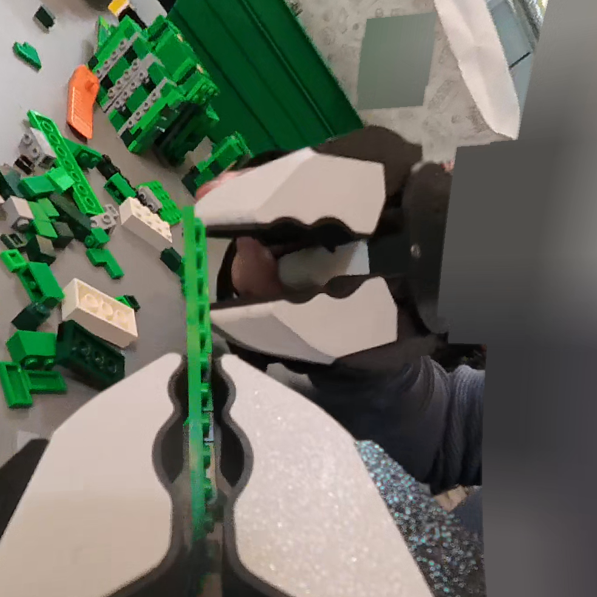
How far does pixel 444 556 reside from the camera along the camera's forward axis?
0.072m

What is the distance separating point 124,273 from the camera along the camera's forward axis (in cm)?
24.8

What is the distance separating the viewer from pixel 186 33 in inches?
20.17

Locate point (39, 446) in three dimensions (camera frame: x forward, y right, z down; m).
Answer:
(0.081, -0.049, 0.028)

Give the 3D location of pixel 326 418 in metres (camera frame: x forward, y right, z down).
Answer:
(0.102, 0.005, 0.026)

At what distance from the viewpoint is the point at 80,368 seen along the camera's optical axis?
16.3 cm

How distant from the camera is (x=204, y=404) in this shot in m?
0.124

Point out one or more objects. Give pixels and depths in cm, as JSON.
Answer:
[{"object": "green bin", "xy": [256, 64], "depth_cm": 52.7}, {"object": "green lego assembly", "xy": [194, 291], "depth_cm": 12.9}]

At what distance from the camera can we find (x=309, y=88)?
21.30 inches

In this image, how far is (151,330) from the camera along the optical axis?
9.35 inches

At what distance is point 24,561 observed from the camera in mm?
58
